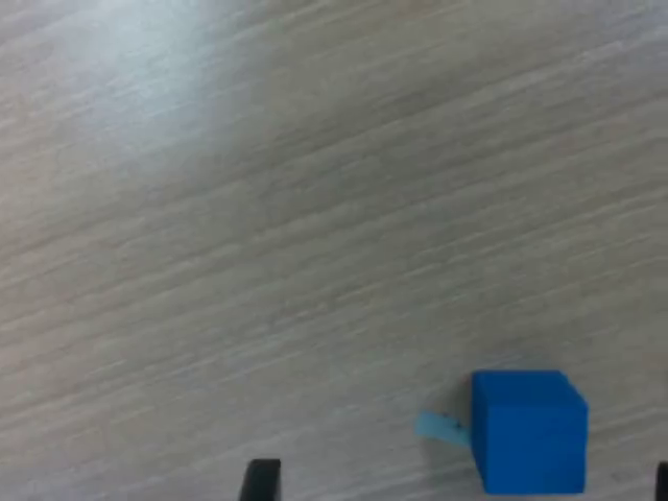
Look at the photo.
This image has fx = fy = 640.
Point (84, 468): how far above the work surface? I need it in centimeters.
0.0 cm
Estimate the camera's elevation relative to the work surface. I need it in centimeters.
18.2 cm
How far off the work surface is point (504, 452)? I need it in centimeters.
2.7 cm
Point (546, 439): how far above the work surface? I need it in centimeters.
2.7 cm
